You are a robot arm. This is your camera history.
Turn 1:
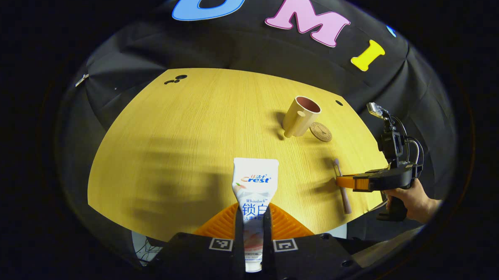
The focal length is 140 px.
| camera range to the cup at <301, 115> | 263 mm |
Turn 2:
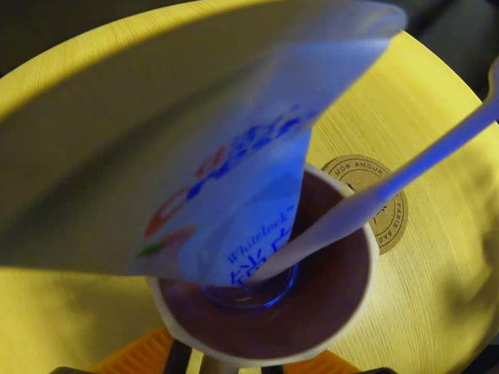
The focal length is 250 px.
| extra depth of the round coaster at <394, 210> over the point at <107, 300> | 52 mm |
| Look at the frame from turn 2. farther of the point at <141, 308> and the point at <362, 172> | the point at <362, 172> |
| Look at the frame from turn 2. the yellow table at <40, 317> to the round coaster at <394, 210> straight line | 334 mm |
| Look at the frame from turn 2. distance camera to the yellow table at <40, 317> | 127 mm |
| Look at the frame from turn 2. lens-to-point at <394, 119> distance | 237 mm |
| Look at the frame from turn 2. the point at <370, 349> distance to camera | 153 mm |
